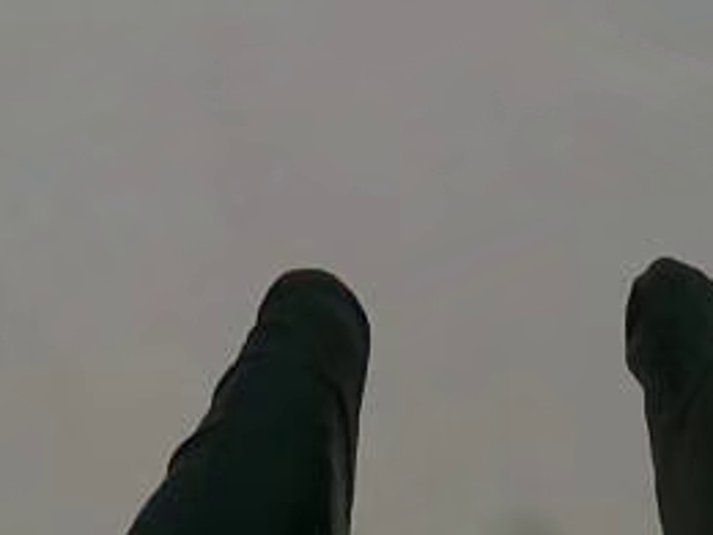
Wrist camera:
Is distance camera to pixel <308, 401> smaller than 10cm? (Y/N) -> Y
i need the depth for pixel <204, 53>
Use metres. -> 0.285m
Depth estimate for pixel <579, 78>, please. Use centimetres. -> 24.3cm
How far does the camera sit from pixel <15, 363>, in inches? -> 10.4in
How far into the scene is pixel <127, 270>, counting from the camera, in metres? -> 0.264m
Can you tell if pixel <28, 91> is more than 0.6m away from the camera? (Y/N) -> N
